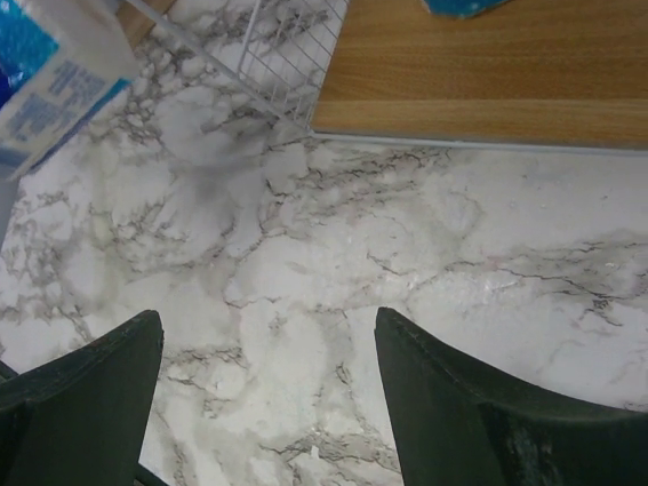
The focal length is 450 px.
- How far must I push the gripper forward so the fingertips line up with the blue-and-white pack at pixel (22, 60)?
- 14.2 cm
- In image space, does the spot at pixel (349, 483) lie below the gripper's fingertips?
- yes
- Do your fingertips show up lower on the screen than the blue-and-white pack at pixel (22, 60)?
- yes
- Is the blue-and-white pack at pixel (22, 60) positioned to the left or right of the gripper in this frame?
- left
